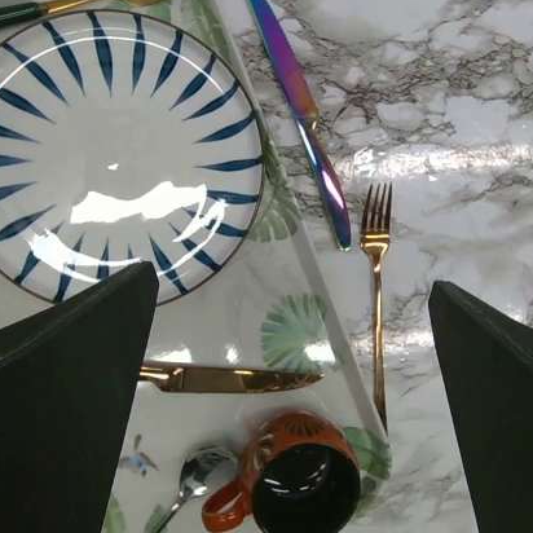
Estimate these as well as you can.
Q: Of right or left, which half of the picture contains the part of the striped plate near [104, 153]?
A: left
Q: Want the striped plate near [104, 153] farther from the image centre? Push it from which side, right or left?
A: right
